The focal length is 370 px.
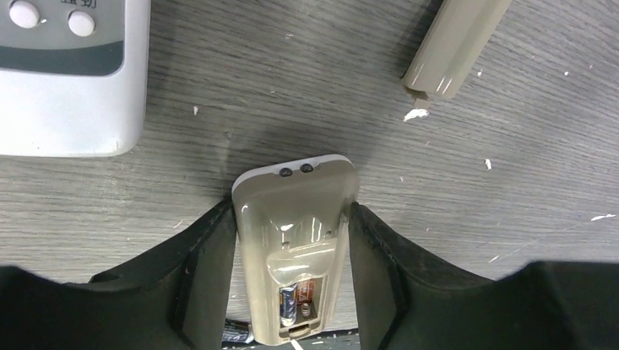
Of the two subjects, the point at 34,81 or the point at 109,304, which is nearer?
the point at 109,304

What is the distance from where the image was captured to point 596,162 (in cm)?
21.5

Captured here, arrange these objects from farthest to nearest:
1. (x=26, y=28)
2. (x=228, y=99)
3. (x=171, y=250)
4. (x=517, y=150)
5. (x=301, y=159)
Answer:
(x=517, y=150) > (x=301, y=159) > (x=228, y=99) > (x=171, y=250) > (x=26, y=28)

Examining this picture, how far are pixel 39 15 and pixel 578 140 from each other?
22.9cm

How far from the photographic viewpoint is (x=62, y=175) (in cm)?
11.5

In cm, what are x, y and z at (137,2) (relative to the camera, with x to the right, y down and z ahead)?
(-3.6, -3.6, 7.4)

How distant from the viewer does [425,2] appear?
0.111 metres

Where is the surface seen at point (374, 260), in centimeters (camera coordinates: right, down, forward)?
(1.6, 2.1, 9.3)

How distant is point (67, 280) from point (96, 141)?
0.308 feet

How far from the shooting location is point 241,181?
132 millimetres

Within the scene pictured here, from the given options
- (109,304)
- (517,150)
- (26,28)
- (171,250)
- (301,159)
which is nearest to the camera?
(109,304)

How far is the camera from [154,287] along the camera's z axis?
0.062 meters

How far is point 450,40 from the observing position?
0.114 m

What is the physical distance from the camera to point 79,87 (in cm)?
8.1

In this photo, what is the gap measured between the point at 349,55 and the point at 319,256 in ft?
0.284

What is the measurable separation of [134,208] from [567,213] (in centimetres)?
27.2

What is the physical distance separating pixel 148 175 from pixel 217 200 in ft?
0.095

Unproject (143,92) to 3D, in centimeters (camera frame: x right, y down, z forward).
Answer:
(-4.2, -2.1, 9.1)

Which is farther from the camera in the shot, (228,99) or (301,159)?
(301,159)

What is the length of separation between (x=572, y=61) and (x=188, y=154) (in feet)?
0.506

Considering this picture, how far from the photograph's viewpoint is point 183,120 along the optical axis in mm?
114

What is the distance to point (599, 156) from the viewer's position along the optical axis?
0.212 meters

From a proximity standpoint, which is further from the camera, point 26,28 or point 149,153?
point 149,153
